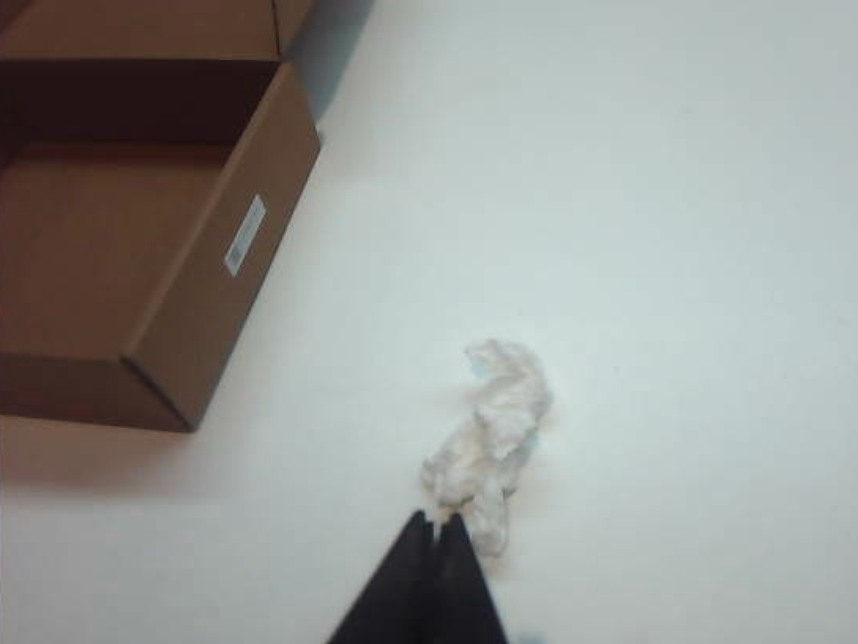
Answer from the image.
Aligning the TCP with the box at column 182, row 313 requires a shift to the left.
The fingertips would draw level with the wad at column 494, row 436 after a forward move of 15.7 cm.
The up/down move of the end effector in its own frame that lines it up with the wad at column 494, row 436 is 13.9 cm down.
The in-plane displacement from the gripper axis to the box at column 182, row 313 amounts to 13.0 cm left and 9.3 cm down.
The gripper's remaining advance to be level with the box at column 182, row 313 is 18.0 cm.
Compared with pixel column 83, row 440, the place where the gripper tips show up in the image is lower.
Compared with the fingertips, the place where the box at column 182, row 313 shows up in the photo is higher.
